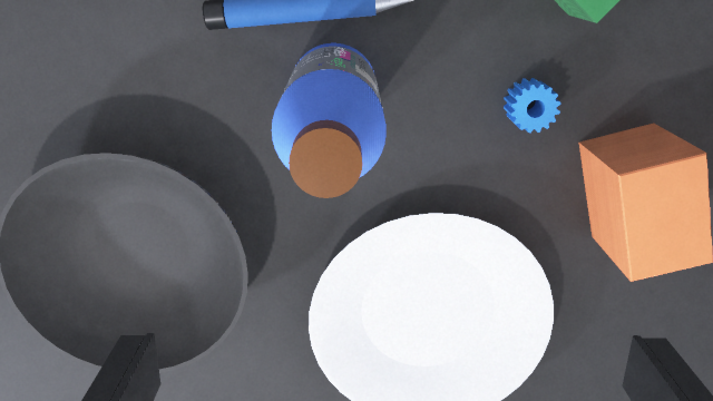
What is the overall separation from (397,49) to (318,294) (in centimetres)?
17.2

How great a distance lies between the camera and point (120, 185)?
1.347ft

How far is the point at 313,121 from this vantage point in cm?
26.3

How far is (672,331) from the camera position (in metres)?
0.467

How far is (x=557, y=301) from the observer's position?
0.456m

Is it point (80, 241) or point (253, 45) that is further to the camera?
point (80, 241)

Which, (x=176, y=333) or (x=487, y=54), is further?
(x=176, y=333)

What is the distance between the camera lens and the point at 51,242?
41.7cm

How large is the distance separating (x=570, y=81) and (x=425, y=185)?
0.115 m

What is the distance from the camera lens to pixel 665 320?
0.463 metres

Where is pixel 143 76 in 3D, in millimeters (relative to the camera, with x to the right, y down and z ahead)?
(-135, -79, 390)

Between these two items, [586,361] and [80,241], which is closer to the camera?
[80,241]

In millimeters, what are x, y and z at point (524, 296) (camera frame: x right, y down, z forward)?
(119, 68, 438)

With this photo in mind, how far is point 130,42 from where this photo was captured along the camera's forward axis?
1.253ft

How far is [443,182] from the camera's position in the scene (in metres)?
0.419

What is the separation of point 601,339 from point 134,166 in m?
0.360

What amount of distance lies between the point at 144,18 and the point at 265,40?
75 mm
